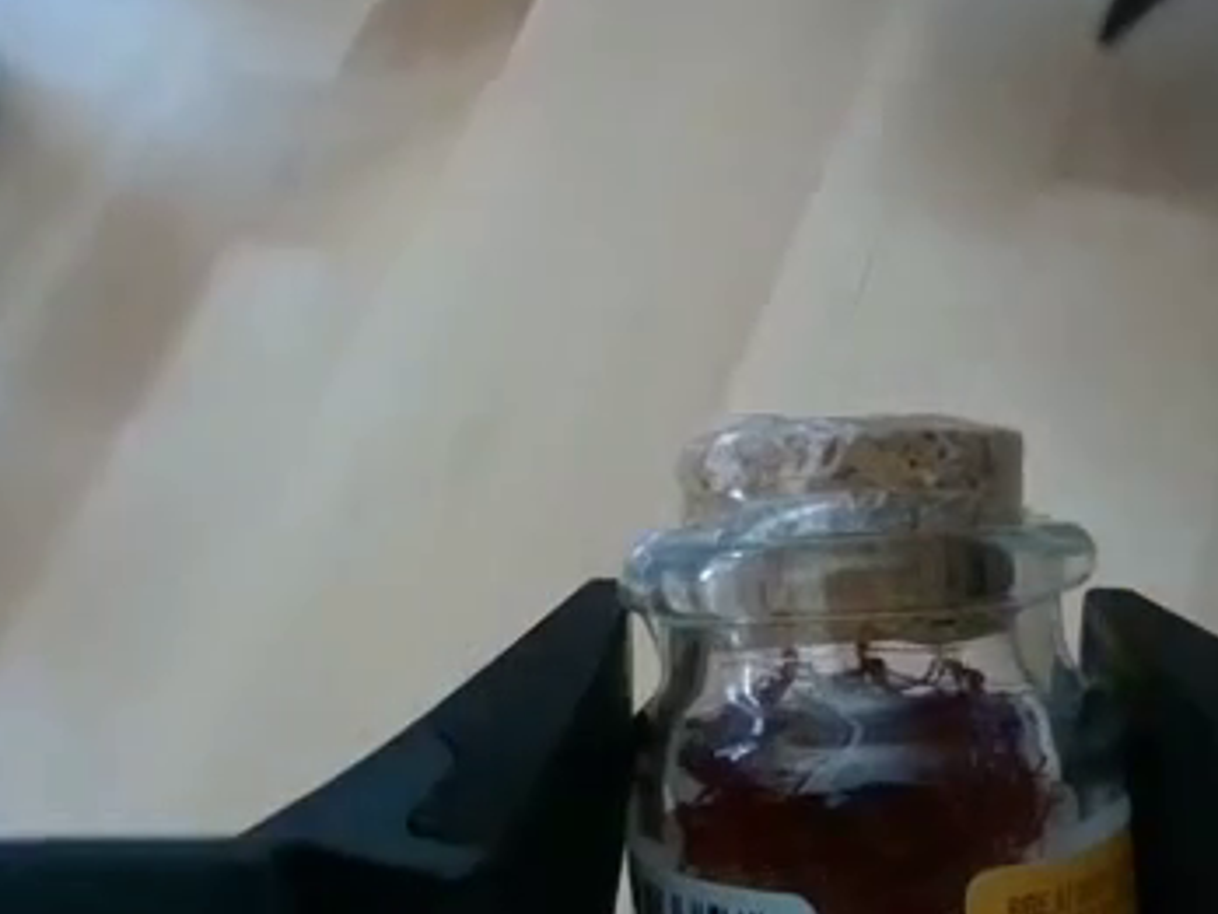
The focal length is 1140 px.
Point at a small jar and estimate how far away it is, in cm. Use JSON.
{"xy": [880, 870], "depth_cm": 7.5}
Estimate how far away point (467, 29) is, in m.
0.294
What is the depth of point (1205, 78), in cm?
23.2
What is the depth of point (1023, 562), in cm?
8.3
